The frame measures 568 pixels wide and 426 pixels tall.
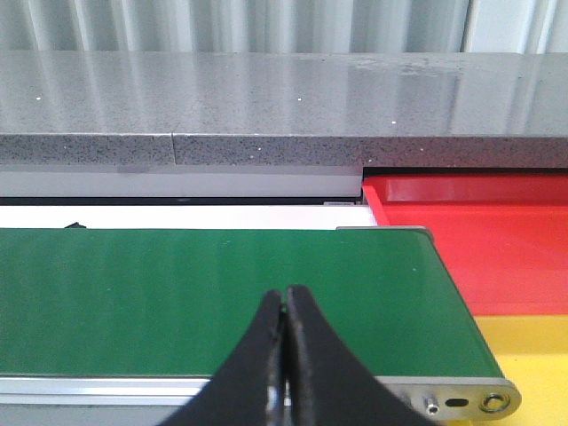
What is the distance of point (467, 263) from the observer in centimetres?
43.5

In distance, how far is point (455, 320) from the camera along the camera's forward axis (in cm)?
26.8

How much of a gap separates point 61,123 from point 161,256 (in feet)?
0.980

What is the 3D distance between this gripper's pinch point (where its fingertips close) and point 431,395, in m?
0.149

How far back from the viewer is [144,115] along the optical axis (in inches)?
22.02

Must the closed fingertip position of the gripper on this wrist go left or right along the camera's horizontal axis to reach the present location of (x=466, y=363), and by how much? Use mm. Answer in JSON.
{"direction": "right", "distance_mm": 97}

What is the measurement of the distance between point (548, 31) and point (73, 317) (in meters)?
1.057

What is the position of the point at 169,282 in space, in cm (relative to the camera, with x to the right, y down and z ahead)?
(-7.7, 5.5, 30.1)

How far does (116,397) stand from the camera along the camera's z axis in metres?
0.233

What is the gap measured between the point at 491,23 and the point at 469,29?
4.5cm

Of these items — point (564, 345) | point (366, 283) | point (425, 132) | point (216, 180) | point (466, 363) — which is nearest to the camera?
point (466, 363)

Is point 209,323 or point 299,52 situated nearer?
point 209,323

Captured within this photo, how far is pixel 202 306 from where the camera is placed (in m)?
0.279

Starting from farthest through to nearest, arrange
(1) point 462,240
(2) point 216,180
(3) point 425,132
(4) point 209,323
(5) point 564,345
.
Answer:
(2) point 216,180 → (3) point 425,132 → (1) point 462,240 → (5) point 564,345 → (4) point 209,323

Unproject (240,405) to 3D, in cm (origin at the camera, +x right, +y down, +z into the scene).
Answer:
(-0.6, 3.0, 6.5)

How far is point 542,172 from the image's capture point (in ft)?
1.731

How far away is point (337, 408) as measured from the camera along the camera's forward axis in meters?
0.063

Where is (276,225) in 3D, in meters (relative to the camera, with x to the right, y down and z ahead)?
(-0.006, 0.027, 0.502)

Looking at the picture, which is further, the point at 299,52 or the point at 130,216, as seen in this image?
the point at 299,52

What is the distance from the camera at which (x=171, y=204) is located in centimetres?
55.5

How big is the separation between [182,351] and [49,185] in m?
0.390

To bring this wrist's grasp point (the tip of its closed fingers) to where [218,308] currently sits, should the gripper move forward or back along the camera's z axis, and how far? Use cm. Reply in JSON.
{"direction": "forward", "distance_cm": 16.1}

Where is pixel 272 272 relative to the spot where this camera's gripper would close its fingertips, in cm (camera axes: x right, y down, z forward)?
(-0.9, 1.8, 19.5)

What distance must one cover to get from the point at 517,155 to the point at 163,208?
422 millimetres

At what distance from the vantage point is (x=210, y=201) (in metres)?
0.553
